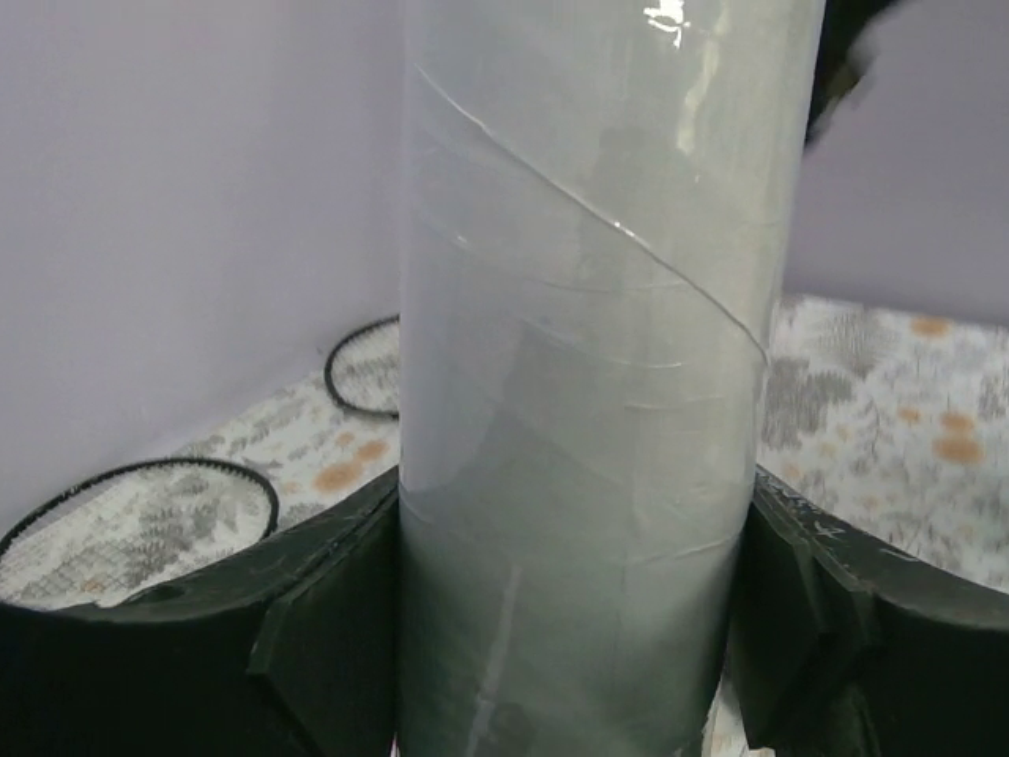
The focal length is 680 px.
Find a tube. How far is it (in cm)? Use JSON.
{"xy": [607, 111], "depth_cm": 7.8}
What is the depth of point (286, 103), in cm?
68.0
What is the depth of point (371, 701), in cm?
9.6
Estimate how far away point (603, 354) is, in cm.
8.5
